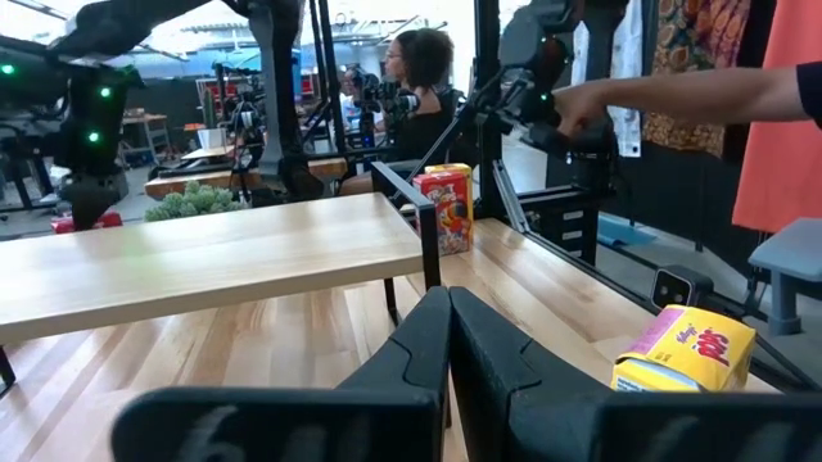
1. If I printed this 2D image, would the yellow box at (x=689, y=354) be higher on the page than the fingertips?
no
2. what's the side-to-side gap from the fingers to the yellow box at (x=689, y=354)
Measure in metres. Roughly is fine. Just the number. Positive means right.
+0.12
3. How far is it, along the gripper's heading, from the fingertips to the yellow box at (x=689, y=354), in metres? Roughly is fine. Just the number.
0.06
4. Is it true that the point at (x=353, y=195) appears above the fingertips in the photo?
yes
